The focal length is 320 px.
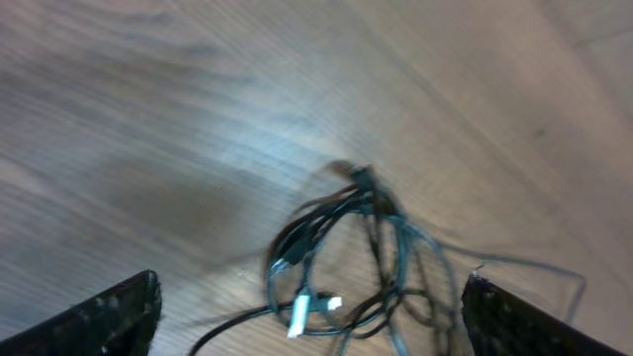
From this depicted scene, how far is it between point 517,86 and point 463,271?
19.5 cm

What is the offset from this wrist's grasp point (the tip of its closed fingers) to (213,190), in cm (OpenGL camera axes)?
(-7.1, 2.6, -12.5)

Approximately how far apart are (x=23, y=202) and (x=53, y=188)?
0.02 m

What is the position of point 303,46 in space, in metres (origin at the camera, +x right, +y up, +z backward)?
(-0.011, 0.097, -0.236)

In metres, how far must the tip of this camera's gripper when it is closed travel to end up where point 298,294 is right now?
0.17

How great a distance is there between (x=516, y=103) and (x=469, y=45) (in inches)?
3.29

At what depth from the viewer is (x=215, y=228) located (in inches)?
8.80

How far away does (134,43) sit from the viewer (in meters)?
0.20

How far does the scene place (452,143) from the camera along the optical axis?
11.70 inches

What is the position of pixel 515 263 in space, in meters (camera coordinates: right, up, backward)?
(0.215, -0.092, -0.346)

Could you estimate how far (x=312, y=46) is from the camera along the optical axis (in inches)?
9.38

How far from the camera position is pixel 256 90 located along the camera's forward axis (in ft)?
0.74

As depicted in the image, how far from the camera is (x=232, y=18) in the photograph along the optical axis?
21.5 centimetres

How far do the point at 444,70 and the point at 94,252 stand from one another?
303mm

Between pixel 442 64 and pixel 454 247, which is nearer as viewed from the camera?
pixel 442 64

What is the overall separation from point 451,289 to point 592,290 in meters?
0.24

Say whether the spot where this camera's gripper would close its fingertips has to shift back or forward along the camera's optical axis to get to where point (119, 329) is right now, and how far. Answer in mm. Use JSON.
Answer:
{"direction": "back", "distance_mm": 19}

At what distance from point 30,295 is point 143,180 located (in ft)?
0.30

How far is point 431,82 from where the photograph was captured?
0.28m

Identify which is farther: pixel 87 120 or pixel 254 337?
pixel 254 337

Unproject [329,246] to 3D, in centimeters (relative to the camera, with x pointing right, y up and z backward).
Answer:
(1.0, -5.5, -25.8)

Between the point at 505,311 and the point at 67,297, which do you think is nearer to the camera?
the point at 505,311

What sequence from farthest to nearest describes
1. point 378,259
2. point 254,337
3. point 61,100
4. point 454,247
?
point 454,247, point 378,259, point 254,337, point 61,100

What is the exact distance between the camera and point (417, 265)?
295 millimetres

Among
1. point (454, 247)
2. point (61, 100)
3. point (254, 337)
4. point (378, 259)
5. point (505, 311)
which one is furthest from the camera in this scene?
point (454, 247)

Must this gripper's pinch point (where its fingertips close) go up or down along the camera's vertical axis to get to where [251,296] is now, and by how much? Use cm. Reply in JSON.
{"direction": "down", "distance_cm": 5.4}

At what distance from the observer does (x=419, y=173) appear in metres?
0.29
